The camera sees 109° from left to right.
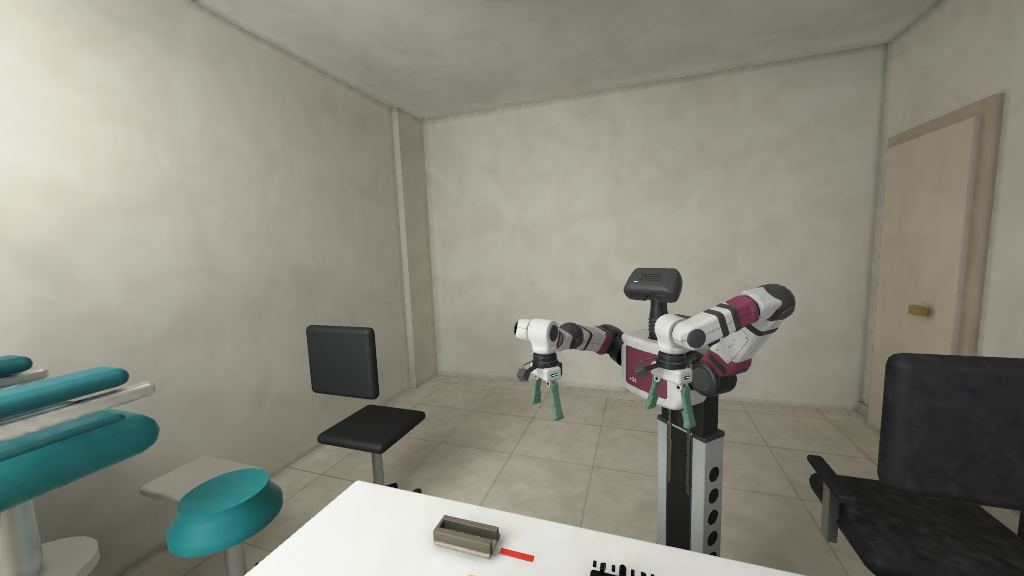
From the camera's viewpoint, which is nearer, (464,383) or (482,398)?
(482,398)

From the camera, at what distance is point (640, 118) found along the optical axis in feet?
11.477

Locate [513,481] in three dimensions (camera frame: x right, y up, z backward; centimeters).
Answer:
(1.0, -127.5, -244.1)

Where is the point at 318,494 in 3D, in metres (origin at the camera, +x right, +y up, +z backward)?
(-1.245, -1.328, -2.382)

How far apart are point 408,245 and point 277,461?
2.234 m

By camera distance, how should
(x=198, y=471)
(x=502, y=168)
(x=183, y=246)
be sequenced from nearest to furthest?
(x=198, y=471), (x=183, y=246), (x=502, y=168)

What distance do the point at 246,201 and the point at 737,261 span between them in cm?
392.1

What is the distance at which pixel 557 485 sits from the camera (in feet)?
7.821

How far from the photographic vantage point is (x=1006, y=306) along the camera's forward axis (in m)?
1.940

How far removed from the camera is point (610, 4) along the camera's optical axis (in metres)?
2.286

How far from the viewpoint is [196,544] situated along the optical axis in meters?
1.347

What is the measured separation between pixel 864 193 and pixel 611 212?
2.002 meters

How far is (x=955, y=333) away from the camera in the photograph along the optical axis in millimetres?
2184

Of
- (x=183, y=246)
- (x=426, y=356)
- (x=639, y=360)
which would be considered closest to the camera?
(x=639, y=360)

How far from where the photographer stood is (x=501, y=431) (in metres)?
3.105

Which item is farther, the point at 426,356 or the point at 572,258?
the point at 426,356

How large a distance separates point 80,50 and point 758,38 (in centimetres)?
401.4

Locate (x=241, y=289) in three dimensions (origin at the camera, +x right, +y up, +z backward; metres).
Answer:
(-1.741, -0.010, -2.384)

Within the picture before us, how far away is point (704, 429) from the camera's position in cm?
125.6

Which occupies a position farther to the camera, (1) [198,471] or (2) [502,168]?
(2) [502,168]

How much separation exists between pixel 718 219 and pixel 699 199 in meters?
0.249

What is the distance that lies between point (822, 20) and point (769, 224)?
1473 millimetres

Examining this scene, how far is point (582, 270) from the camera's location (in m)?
3.844
